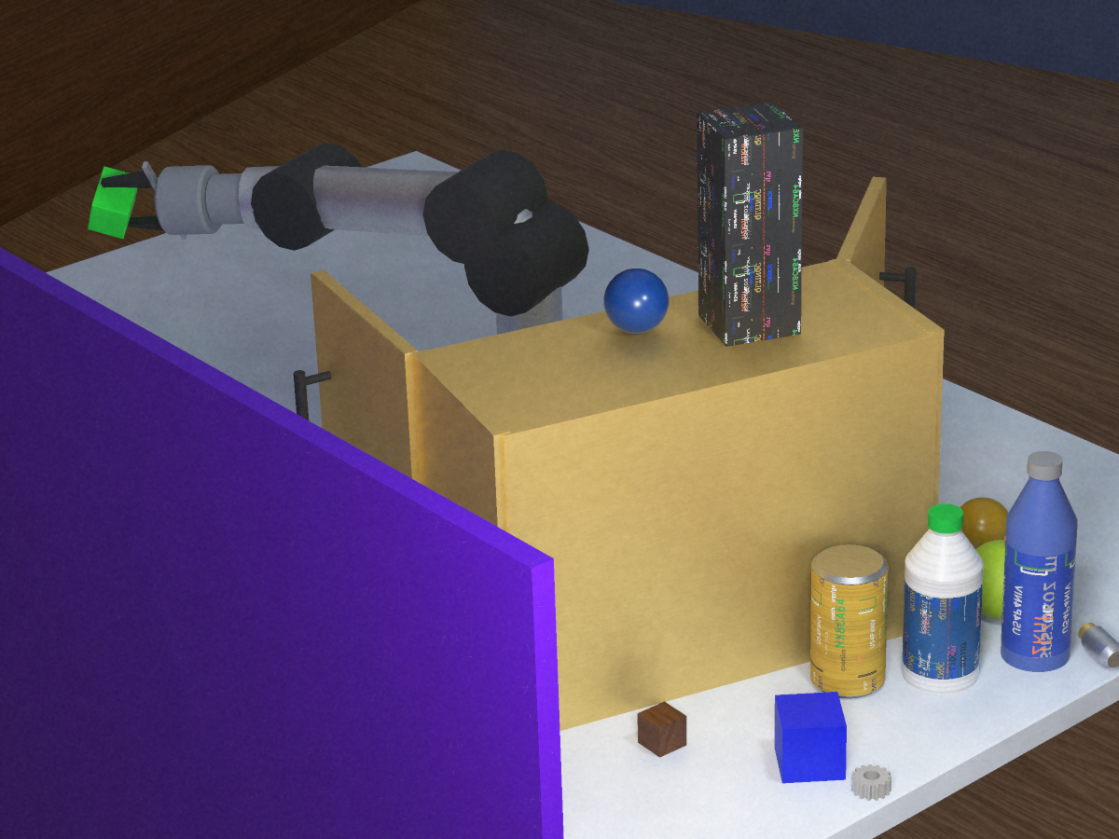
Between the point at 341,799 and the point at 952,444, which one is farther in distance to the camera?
the point at 952,444

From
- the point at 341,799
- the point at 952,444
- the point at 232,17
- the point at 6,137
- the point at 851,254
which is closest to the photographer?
the point at 341,799

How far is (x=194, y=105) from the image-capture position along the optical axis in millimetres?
5984

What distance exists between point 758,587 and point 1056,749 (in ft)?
4.648

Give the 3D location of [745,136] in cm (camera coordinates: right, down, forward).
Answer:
(15.5, -23.5, 239.6)

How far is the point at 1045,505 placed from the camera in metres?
2.488

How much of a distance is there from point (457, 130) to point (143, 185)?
278.9cm

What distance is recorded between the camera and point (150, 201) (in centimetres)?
561.5

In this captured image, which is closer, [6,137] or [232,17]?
[6,137]

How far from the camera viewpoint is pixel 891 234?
5.362 meters

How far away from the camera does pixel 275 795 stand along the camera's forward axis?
2.403 metres

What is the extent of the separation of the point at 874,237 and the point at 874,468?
329 millimetres

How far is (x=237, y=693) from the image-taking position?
2.398 metres

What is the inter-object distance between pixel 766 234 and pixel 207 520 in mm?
530

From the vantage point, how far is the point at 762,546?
2.502 meters

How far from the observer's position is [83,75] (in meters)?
5.649

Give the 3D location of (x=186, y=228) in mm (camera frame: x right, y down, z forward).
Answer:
(-408, -209, 3151)
